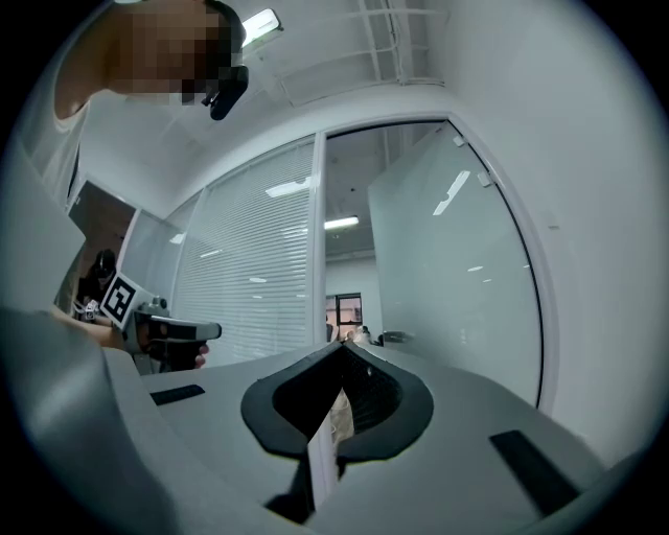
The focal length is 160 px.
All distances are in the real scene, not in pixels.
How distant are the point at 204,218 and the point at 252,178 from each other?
554 mm

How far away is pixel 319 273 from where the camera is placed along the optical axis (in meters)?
0.647

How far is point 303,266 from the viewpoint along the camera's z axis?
0.674m

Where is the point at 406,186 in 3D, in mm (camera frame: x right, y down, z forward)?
(363, -397, 725)

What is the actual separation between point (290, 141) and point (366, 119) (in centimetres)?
59.4

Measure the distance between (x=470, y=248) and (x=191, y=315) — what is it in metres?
1.593

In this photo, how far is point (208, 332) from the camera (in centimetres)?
18.1

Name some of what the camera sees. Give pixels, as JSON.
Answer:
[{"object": "door", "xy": [450, 273]}]

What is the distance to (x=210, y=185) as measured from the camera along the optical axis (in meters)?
1.244

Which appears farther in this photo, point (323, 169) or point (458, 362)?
point (323, 169)

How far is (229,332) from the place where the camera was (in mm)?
693

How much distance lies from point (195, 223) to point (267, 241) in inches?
38.00

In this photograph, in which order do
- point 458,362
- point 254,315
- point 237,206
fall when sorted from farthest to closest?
point 237,206
point 254,315
point 458,362

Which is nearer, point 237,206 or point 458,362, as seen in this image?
point 458,362

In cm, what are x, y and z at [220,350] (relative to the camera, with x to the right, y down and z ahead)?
(-62.3, 47.0, 67.8)

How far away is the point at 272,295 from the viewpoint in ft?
2.240

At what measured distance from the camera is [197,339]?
6.53 inches

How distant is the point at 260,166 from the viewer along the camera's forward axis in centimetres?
104.9
